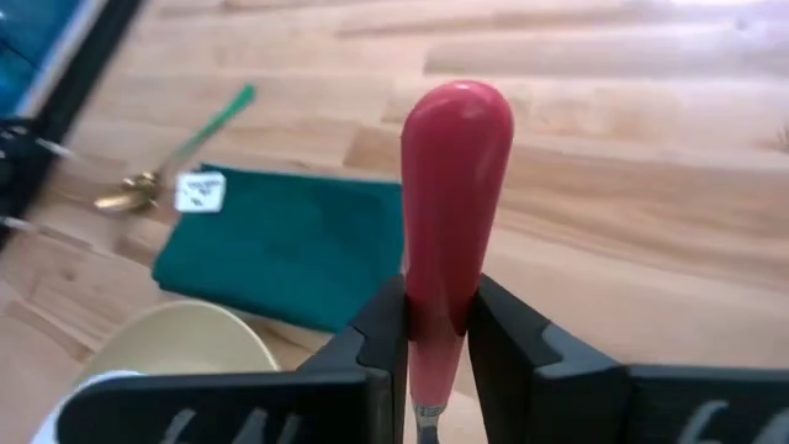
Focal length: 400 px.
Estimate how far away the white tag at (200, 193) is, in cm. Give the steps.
Real size ≈ 3.7 cm
Edges: (200, 173), (200, 211)
Size in pixels = 211 − 173 = 38 px
Distance from the camera = focal length × real size / size in pixels = 400 × 3.7 / 38 = 38.9 cm
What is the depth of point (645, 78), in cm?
26.9
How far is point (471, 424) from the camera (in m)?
0.239
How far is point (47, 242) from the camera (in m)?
0.480
